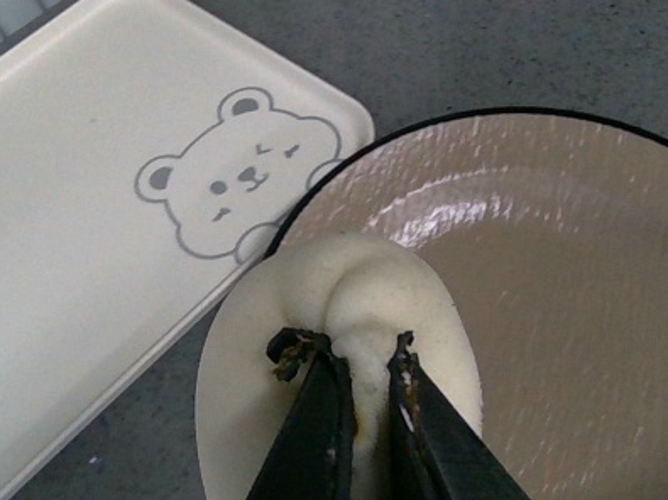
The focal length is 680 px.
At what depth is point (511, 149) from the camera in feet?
1.03

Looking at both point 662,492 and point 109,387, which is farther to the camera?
point 109,387

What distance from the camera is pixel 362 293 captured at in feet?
0.33

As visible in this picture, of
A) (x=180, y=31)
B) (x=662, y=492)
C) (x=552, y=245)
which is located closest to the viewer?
(x=662, y=492)

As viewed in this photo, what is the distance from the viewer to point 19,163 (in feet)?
1.39

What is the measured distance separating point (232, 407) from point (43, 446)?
244mm

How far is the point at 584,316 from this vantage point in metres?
0.29

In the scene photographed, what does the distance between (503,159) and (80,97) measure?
290 mm

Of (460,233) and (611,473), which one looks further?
(460,233)

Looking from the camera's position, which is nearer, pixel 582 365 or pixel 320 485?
pixel 320 485

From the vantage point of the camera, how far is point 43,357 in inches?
13.25

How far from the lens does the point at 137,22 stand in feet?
1.57

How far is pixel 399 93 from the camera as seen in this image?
1.322ft

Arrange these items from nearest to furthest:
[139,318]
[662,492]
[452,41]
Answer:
[662,492] → [139,318] → [452,41]

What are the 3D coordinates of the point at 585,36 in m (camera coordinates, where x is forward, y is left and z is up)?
(0.404, -0.149, 0.127)

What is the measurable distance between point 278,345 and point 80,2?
0.46 m

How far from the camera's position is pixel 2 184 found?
41.5 cm

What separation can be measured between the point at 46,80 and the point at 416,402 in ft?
1.50

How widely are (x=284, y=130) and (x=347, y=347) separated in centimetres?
31.8

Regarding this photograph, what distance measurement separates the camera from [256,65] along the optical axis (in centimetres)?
43.1

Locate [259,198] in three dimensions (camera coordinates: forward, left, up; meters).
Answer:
(0.374, 0.042, 0.029)

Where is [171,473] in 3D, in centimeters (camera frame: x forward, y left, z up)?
(29.6, 7.2, -9.9)

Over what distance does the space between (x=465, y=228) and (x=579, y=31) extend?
17.5 cm
